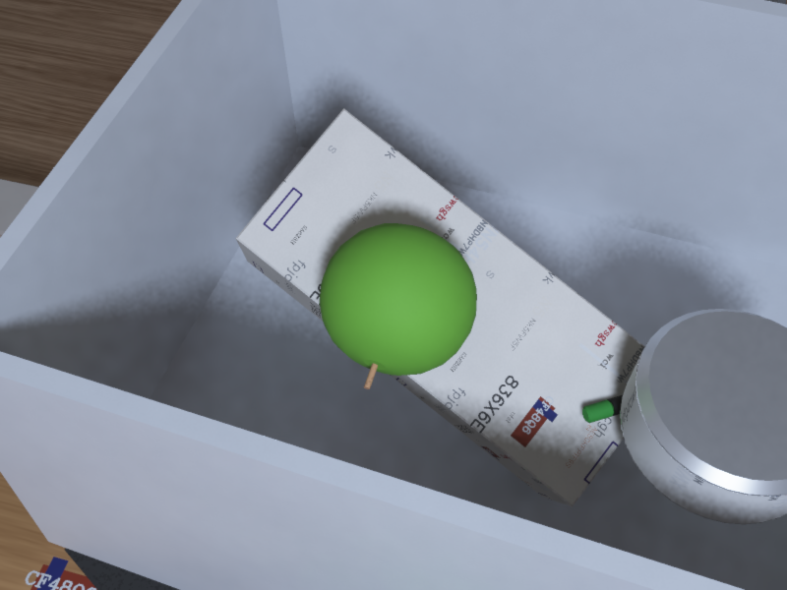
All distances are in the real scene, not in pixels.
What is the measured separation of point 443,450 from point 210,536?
15.2 centimetres

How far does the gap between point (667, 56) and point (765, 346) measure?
0.172 m

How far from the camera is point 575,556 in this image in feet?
1.127

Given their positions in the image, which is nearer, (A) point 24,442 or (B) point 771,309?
(A) point 24,442

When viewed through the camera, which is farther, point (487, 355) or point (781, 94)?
point (781, 94)

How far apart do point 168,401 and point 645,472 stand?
26.7 cm

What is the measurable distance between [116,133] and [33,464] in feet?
0.485

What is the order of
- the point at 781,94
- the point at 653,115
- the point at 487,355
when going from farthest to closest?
the point at 653,115 → the point at 781,94 → the point at 487,355

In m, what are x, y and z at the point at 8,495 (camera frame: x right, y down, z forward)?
(-0.197, 0.103, 0.554)

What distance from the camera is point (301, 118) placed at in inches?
26.49

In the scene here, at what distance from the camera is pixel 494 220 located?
65.0 centimetres

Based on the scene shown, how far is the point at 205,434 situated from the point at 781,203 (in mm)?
360

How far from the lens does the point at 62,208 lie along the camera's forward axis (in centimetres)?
45.4

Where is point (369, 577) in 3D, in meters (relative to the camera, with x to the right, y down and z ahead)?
(-0.009, 0.109, 0.416)

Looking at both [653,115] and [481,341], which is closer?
[481,341]

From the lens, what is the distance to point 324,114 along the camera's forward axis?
0.663m

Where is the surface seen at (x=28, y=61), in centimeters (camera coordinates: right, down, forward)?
(-68.8, -44.0, 203.7)

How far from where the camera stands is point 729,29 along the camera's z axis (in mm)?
514

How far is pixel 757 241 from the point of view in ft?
2.014

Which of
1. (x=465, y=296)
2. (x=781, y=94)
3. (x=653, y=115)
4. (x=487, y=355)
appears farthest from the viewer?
(x=653, y=115)

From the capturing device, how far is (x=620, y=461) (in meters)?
0.549

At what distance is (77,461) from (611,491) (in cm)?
26.0

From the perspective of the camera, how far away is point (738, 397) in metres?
0.425
